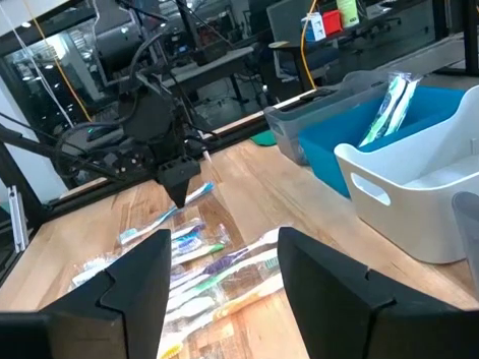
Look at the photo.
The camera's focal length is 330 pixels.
> Were the photo reflected across its vertical midline, where would the white bin seen at x=408, y=197 end up, left or right?
left
> Moving sideways, through which edge could the white bin seen at x=408, y=197 leave the frame after the shorter trip: left or right?
right
